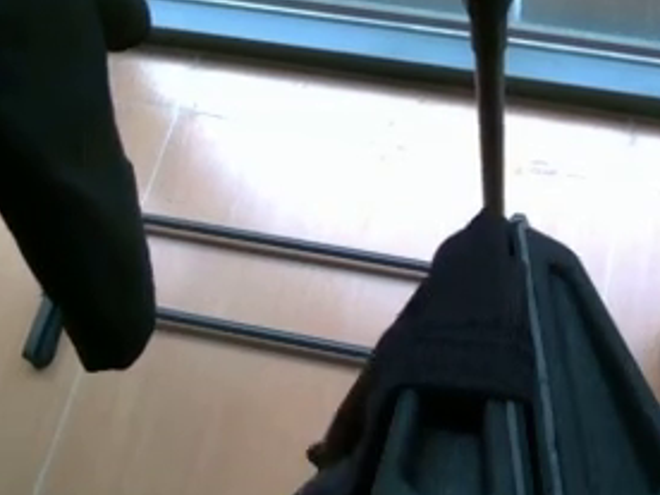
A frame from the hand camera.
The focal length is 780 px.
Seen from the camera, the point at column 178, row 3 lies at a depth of 150 cm.
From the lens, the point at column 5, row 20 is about 49 cm away.
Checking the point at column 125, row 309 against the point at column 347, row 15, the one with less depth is the point at column 125, row 309.
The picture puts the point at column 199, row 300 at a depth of 135 cm.
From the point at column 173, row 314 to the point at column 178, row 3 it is 58 cm.
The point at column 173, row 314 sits 134 cm from the camera.
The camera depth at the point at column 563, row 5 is 124 cm.
